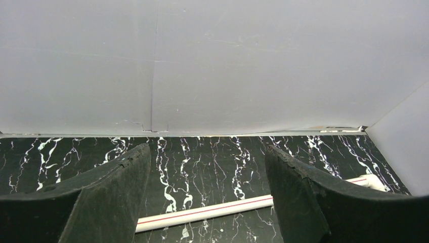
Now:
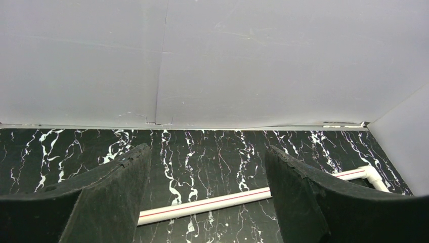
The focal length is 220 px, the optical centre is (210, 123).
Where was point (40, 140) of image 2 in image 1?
[39, 148]
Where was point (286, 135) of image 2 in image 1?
[282, 141]
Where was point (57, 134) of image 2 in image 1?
[55, 142]
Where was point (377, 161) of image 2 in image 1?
[375, 165]
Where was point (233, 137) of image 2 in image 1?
[229, 143]
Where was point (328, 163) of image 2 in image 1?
[325, 167]
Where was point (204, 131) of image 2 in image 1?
[199, 138]
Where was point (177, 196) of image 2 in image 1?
[172, 201]
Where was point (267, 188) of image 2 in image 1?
[264, 196]
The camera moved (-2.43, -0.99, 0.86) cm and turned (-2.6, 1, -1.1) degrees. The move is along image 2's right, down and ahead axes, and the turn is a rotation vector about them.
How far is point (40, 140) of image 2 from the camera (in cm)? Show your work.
Match in image 1: (39, 148)
Lens distortion: small
Corrected for the turn = (39, 148) rotated by (2.6, -1, 1.1) degrees = (33, 135)
Parallax in x = 33 - 40 = -7 px, too small to triangulate
Estimated depth ≈ 49.6 cm
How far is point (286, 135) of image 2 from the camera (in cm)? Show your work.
Match in image 1: (282, 141)
Lens distortion: small
Corrected for the turn = (282, 141) rotated by (2.6, -1, 1.1) degrees = (277, 132)
Parallax in x = 277 - 286 = -9 px, too small to triangulate
Estimated depth ≈ 67.3 cm
